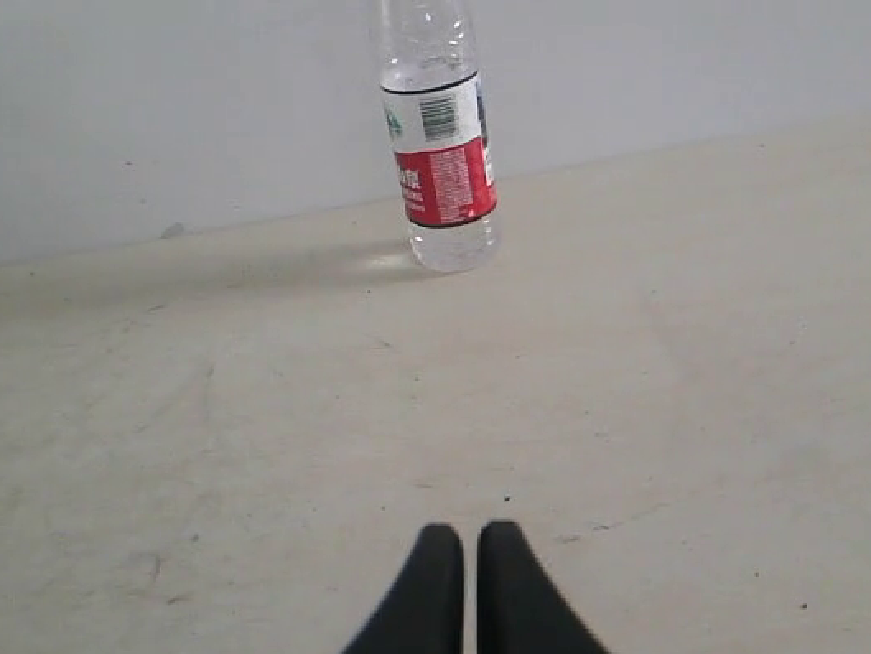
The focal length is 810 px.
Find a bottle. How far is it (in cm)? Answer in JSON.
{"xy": [428, 53], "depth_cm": 48.6}
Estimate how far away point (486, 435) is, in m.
0.416
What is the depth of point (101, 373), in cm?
52.8
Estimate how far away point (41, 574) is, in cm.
38.5
